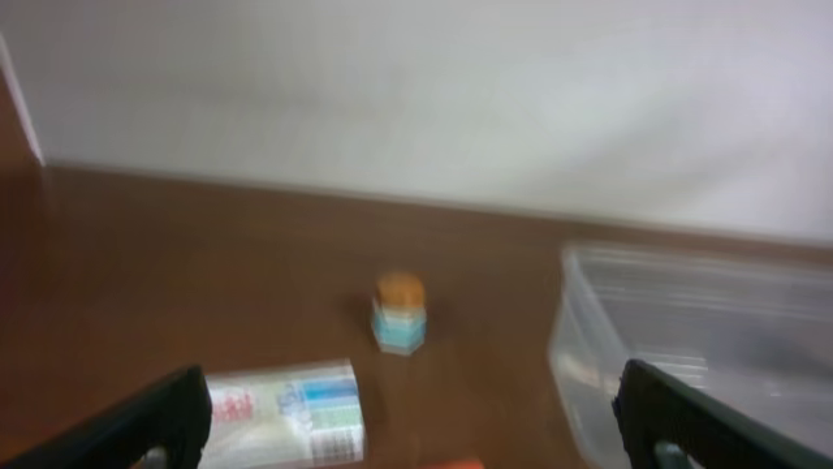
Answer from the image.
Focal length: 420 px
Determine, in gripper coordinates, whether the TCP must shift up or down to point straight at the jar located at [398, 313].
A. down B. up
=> A.
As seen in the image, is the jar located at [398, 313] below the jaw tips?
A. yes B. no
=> B.
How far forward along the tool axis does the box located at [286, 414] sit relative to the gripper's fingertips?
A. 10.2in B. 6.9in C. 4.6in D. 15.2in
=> C.
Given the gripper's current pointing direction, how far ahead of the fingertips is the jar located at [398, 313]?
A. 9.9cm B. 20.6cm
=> B.
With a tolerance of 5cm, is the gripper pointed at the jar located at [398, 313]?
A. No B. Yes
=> A.
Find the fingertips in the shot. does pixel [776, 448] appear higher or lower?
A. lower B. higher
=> A.
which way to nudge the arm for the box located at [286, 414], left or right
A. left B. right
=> A.
